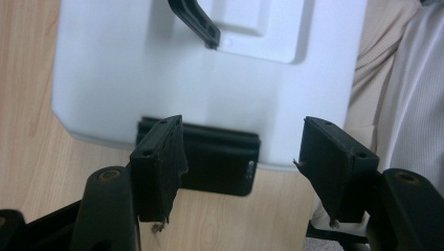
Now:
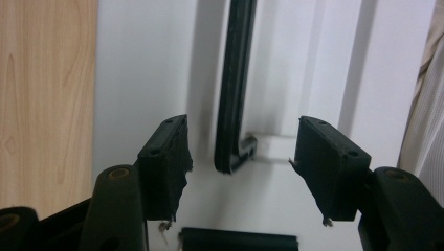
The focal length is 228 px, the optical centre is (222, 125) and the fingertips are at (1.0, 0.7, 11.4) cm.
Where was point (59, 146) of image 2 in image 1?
[34, 96]
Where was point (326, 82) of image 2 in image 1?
out of view
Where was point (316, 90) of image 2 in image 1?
out of view
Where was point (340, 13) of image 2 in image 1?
out of view
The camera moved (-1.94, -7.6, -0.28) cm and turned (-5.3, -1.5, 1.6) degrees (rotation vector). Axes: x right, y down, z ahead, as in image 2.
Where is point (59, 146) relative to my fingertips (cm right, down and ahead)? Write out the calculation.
In image 1: (34, 96)
Lens distortion: small
With the camera's turn undone = (34, 96) rotated by (5.3, 1.5, -1.6) degrees = (40, 80)
Shift in y = 80 - 146 = -66 px
Pixels from centre = 80 - 125 = -45 px
Depth = (focal length · move down - pixels from centre · move ahead) / shift = (228 · (-7.6) - (-45) · (-0.28)) / (-66) = (-1732.8 - 12.6) / (-66) = -1745.4 / (-66) = 26.4 cm
Right of the camera ≈ -19.1 cm
Down from the camera ≈ 2.5 cm
Offset = (right, down, depth) - fingertips = (-19.1, 2.5, 26.4) - (1.0, 0.7, 11.4) = (-20.1, 1.8, 15.0) cm
If I closed now, would that point be between the fingertips? no
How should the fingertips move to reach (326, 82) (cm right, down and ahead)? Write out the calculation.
In image 1: out of view, so can't triangulate
Depth ≈ 12.7 cm
Right of the camera = (x - centre x) · depth / focal length = (326 - 222) · 12.7 / 228 = 5.8 cm
Down from the camera = (y - centre y) · depth / focal length = (82 - 125) · 12.7 / 228 = -2.4 cm
Offset = (right, down, depth) - fingertips = (5.8, -2.4, 12.7) - (1.0, 0.7, 11.4) = (4.8, -3.1, 1.3) cm
If I closed now, would that point be between the fingertips? no
